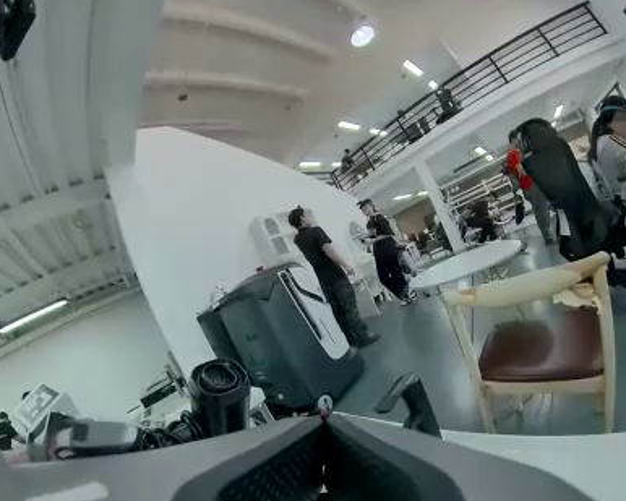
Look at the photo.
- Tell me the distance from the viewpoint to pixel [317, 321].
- 1.73 meters
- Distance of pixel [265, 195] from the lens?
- 3.75 meters
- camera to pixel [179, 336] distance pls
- 1.67 meters
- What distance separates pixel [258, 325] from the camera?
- 1.55 meters
